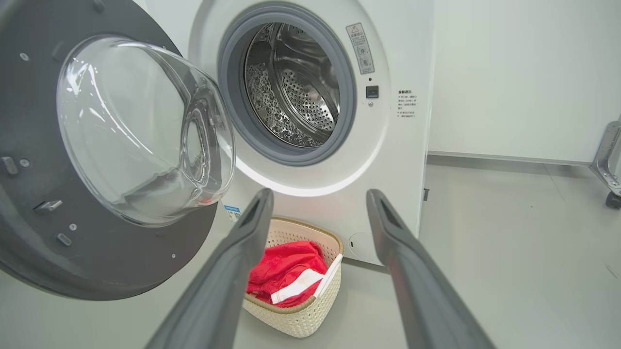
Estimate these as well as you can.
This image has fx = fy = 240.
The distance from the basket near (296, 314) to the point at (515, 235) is 71.5 centimetres.
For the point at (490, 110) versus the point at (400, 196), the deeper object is the point at (490, 110).
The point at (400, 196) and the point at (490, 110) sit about 71.0 centimetres from each other.
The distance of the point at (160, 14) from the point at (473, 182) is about 116.9 centimetres.
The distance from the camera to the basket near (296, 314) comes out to 48.6 centimetres.
